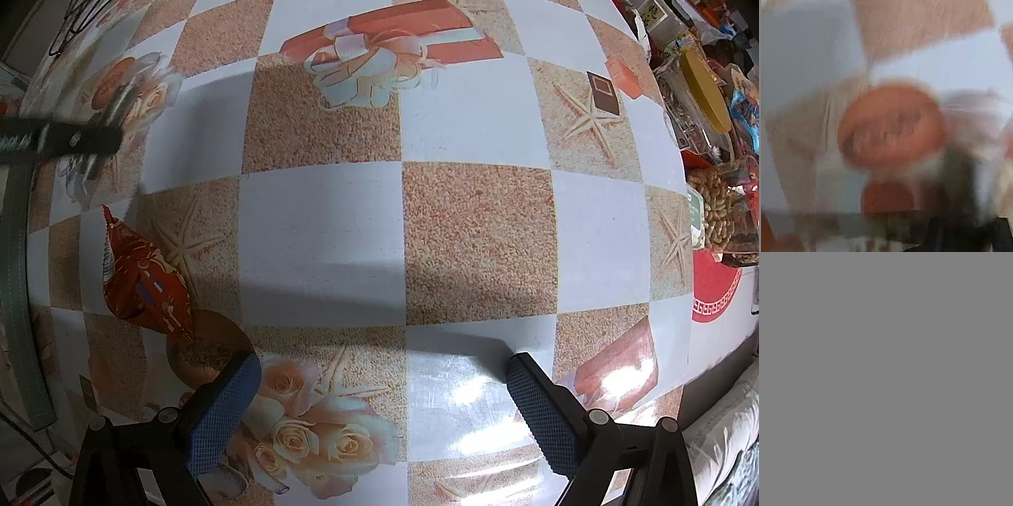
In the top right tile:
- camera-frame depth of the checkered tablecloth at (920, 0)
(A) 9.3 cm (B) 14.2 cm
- B
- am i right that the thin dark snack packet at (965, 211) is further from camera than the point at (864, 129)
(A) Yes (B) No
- B
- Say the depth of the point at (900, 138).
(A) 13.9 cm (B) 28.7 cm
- A
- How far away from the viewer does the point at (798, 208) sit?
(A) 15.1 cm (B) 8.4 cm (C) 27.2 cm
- A
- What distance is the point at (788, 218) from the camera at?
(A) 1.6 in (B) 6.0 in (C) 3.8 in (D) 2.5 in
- B
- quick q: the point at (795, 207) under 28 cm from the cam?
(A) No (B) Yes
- B
